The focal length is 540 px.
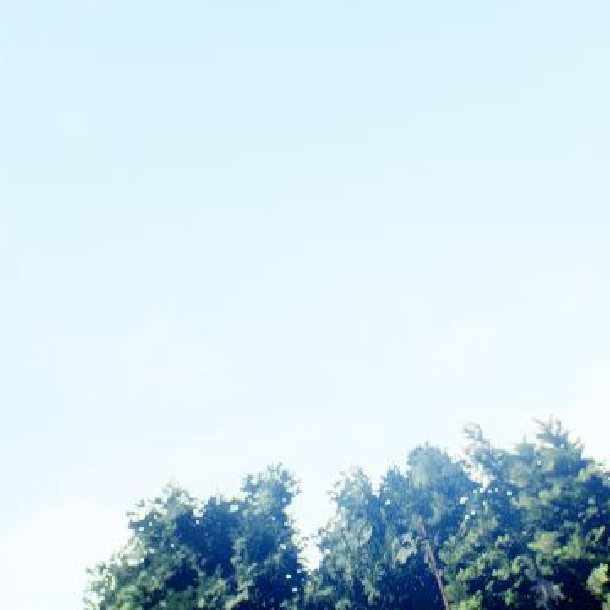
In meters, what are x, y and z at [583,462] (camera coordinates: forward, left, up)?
(59.13, -32.66, -18.63)

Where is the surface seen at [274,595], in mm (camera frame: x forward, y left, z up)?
(44397, 2024, -23325)

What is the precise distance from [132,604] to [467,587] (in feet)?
85.1

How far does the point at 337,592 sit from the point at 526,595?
67.4 ft

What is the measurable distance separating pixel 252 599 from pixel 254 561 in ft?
10.8

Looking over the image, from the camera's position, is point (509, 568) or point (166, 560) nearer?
point (166, 560)

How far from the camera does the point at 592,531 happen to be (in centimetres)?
5568

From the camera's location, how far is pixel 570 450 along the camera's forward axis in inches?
2354

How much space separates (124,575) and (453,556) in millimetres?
25910

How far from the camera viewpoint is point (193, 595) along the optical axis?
43815mm

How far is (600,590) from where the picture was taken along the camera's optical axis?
51.7 m

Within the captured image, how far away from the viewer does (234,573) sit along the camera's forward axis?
42325 millimetres

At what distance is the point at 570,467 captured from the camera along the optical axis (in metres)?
59.3

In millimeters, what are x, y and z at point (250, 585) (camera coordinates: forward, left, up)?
(41789, 3637, -21061)

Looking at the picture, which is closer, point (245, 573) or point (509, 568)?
point (245, 573)

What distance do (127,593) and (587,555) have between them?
1734 inches

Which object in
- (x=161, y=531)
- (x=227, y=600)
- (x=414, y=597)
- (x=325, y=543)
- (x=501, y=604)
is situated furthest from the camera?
(x=325, y=543)

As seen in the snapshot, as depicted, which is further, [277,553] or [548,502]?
[548,502]

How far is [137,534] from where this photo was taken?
50.2 meters

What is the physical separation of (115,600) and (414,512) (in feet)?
106

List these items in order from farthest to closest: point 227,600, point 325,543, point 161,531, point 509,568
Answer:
point 325,543, point 509,568, point 161,531, point 227,600

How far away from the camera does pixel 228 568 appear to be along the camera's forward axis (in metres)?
45.7

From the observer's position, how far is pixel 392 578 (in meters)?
54.8
